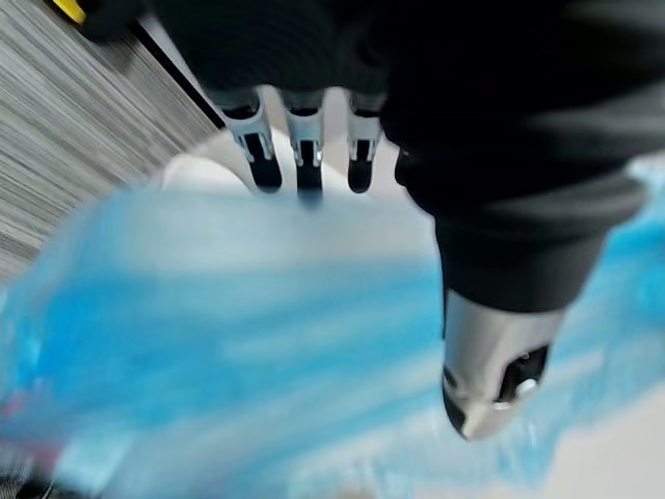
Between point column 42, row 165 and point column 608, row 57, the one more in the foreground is point column 608, row 57.
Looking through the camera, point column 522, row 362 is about 75 mm away.
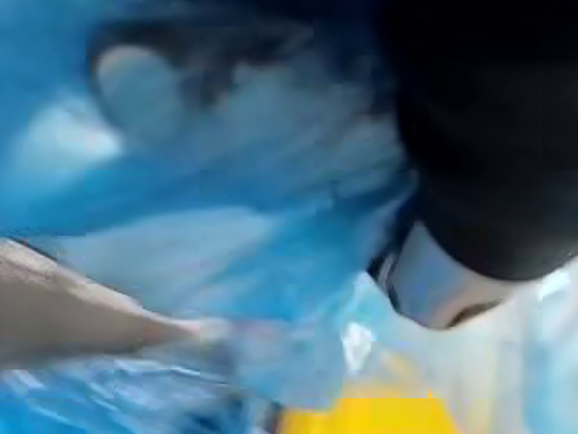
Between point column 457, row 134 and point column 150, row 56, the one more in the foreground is point column 457, row 134.
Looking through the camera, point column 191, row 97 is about 96 mm away.
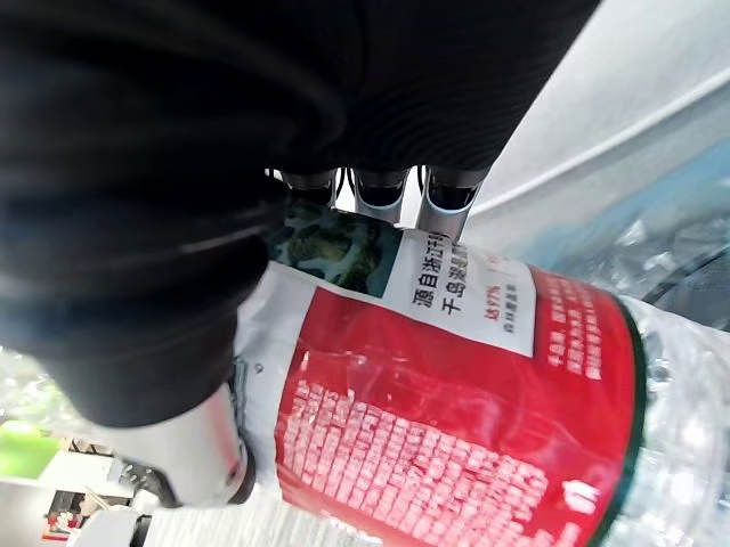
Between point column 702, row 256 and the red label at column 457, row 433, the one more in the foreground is the red label at column 457, row 433.
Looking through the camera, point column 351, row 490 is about 91 mm away.
